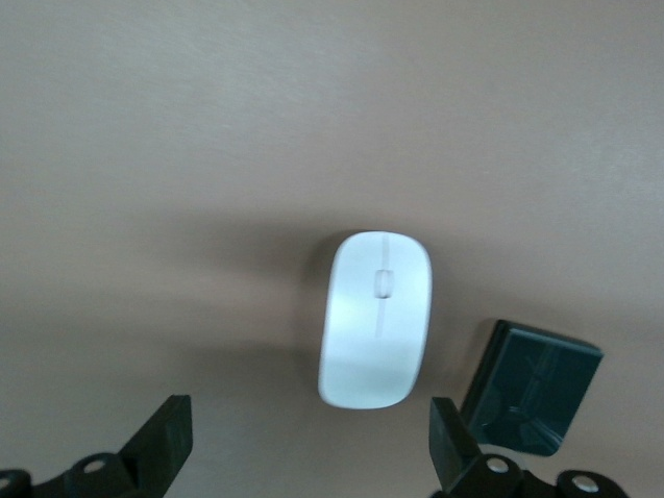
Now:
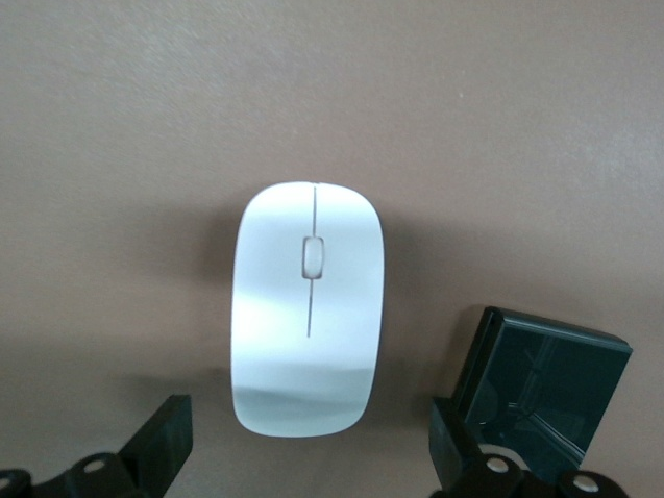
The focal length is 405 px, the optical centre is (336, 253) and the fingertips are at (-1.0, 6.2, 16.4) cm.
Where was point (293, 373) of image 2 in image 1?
[365, 361]
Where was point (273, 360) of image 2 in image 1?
[353, 352]
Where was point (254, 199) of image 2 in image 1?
[345, 242]
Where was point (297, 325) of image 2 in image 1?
[369, 330]
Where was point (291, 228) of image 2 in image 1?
[369, 263]
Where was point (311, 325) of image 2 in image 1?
[379, 330]
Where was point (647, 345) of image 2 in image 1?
[616, 351]
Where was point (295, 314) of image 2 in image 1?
[368, 321]
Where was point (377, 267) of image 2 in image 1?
[425, 293]
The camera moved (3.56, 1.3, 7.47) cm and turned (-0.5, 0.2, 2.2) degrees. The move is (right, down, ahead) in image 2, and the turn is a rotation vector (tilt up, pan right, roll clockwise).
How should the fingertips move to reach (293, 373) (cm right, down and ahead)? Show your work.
In image 1: (365, 361)
Lens distortion: small
Corrected for the turn = (365, 361) rotated by (0.5, -0.2, -2.2) degrees = (368, 356)
Shift in x = 368 - 293 = 75 px
Pixels from centre = 368 - 336 = 32 px
Depth = (focal length * move right - pixels from centre * move ahead) / shift = (405 * 3.56 - 32 * 7.47) / 75 = (1441.8 - 239.04) / 75 = 1202.76 / 75 = 16.0 cm
Right of the camera = (x - centre x) * depth / focal length = (293 - 336) * 16.0 / 405 = -1.7 cm
Down from the camera = (y - centre y) * depth / focal length = (373 - 253) * 16.0 / 405 = 4.7 cm
Offset = (right, down, depth) - fingertips = (-1.7, 4.7, 16.0) - (-1.0, 6.2, 16.4) = (-0.7, -1.5, -0.4) cm
Between the fingers? maybe
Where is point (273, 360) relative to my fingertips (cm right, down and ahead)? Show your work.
In image 1: (353, 352)
Lens distortion: small
Corrected for the turn = (353, 352) rotated by (0.5, -0.2, -2.2) degrees = (355, 348)
Shift in x = 355 - 273 = 82 px
Pixels from centre = 355 - 336 = 19 px
Depth = (focal length * move right - pixels from centre * move ahead) / shift = (405 * 3.56 - 19 * 7.47) / 82 = (1441.8 - 141.93) / 82 = 1299.87 / 82 = 15.9 cm
Right of the camera = (x - centre x) * depth / focal length = (273 - 336) * 15.9 / 405 = -2.5 cm
Down from the camera = (y - centre y) * depth / focal length = (360 - 253) * 15.9 / 405 = 4.2 cm
Offset = (right, down, depth) - fingertips = (-2.5, 4.2, 15.9) - (-1.0, 6.2, 16.4) = (-1.5, -2.0, -0.5) cm
Between the fingers? no
